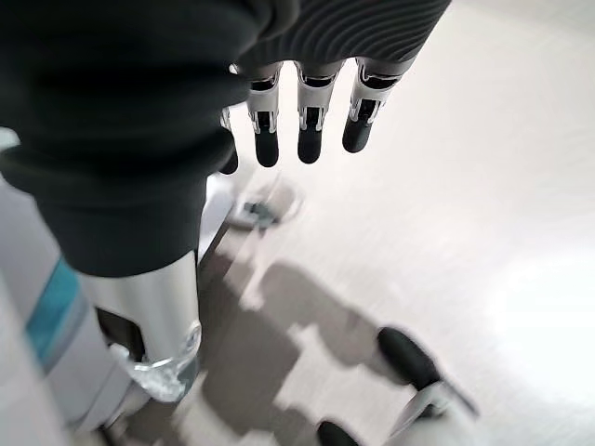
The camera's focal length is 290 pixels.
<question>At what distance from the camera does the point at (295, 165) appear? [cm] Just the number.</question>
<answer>73.3</answer>
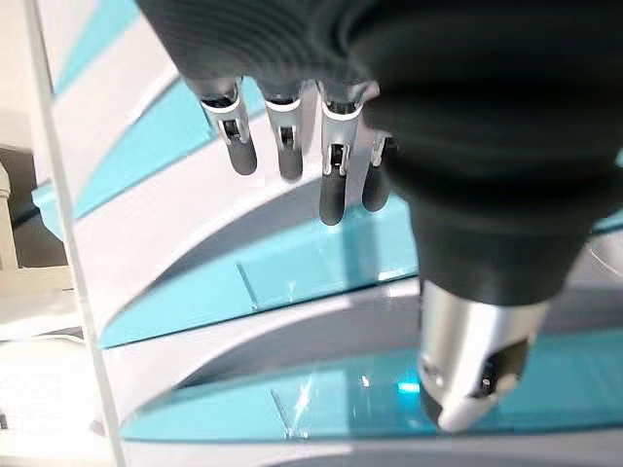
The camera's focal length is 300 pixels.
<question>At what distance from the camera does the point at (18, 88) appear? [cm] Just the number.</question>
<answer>76.7</answer>
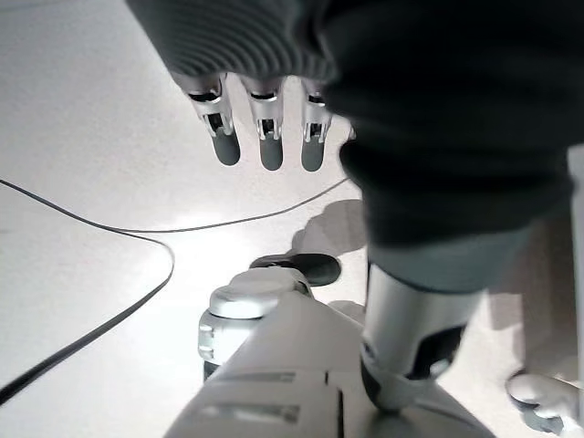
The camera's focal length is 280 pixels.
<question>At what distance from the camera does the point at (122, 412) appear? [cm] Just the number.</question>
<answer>63.2</answer>
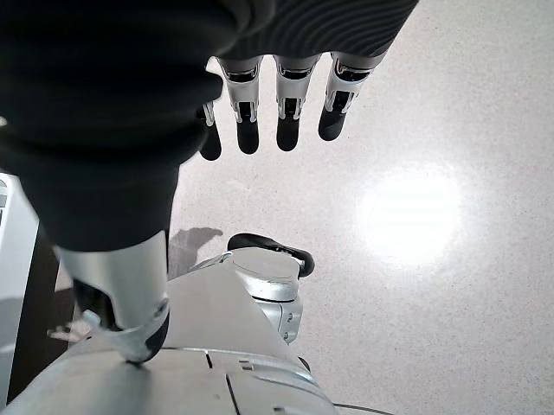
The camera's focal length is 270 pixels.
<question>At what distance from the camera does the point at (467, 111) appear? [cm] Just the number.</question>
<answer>61.4</answer>
